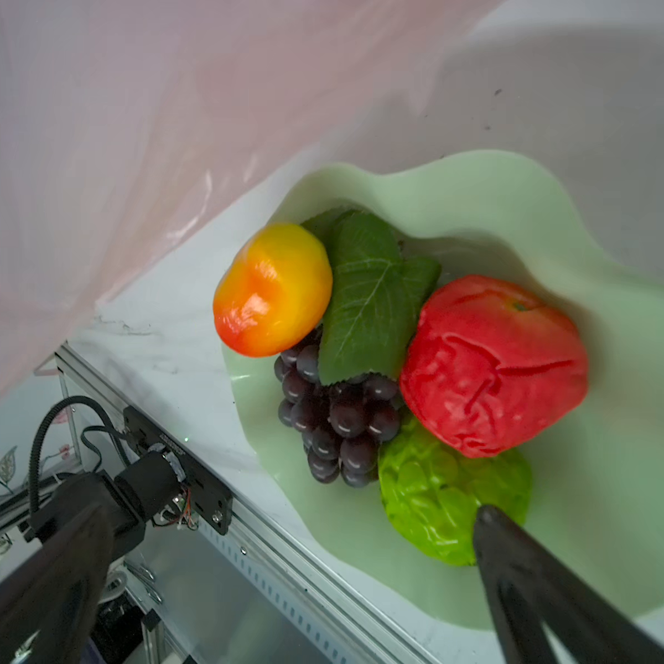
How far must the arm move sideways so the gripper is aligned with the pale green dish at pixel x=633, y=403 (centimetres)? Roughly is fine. It's 13 centimetres right.
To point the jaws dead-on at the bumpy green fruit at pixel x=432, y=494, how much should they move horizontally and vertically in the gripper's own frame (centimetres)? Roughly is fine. Go 7 centimetres right and 6 centimetres down.
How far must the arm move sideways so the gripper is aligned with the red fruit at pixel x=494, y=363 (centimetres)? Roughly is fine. It's 8 centimetres right.
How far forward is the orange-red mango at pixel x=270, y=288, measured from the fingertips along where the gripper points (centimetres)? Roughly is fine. It's 8 centimetres.
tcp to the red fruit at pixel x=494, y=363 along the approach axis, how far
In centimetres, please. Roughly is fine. Estimated 6 centimetres.
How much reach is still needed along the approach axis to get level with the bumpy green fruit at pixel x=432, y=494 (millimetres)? That'd be 53 millimetres.
